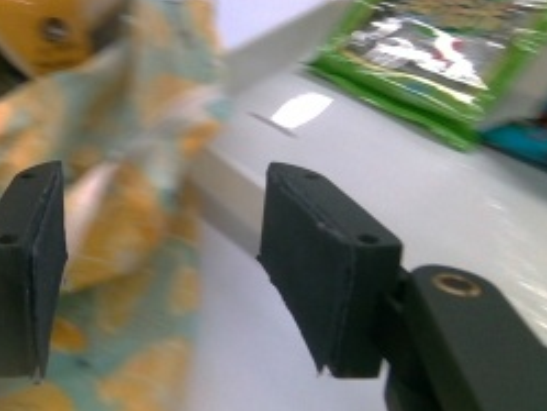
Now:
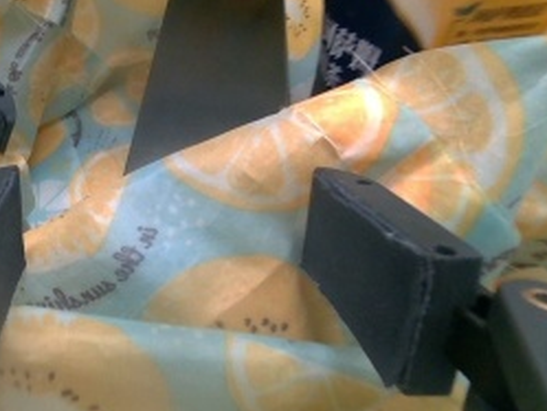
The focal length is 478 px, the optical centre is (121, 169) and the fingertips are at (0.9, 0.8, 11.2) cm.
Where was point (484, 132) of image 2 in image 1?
[53, 119]
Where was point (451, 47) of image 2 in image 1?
[41, 80]
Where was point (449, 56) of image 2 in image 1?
[39, 82]
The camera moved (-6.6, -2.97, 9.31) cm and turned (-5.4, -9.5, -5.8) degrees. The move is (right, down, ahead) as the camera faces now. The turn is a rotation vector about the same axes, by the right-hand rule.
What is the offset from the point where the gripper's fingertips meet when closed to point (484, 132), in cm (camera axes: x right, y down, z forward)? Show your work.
In image 1: (53, 119)
Lens distortion: small
With the camera's turn undone = (53, 119) rotated by (5.4, 9.5, 5.8) degrees = (140, 71)
Disparity in x = 140 - 484 = -344 px
Pixels from centre = 140 - 121 = 19 px
Depth = (focal length · move right - pixels from centre · move ahead) / disparity = (478 · (-6.6) - 19 · 9.31) / (-344) = (-3154.8 - 176.89) / (-344) = -3331.69 / (-344) = 9.7 cm
Right of the camera = (x - centre x) · depth / focal length = (484 - 121) · 9.7 / 478 = 7.4 cm
Down from the camera = (y - centre y) · depth / focal length = (132 - 169) · 9.7 / 478 = -0.8 cm
From the fingertips = (right, down, depth) - fingertips = (7.4, -0.8, 9.7) - (0.9, 0.8, 11.2) = (6.5, -1.6, -1.5) cm
Between the fingers? no
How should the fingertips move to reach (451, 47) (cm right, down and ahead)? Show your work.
In image 1: (41, 80)
Lens distortion: small
With the camera's turn undone = (41, 80) rotated by (5.4, 9.5, 5.8) degrees = (132, 30)
Disparity in x = 132 - 451 = -319 px
Pixels from centre = 132 - 121 = 11 px
Depth = (focal length · move right - pixels from centre · move ahead) / disparity = (478 · (-6.6) - 11 · 9.31) / (-319) = (-3154.8 - 102.41) / (-319) = -3257.21 / (-319) = 10.2 cm
Right of the camera = (x - centre x) · depth / focal length = (451 - 121) · 10.2 / 478 = 7.0 cm
Down from the camera = (y - centre y) · depth / focal length = (47 - 169) · 10.2 / 478 = -2.6 cm
From the fingertips = (right, down, depth) - fingertips = (7.0, -2.6, 10.2) - (0.9, 0.8, 11.2) = (6.1, -3.4, -1.0) cm
Between the fingers? no
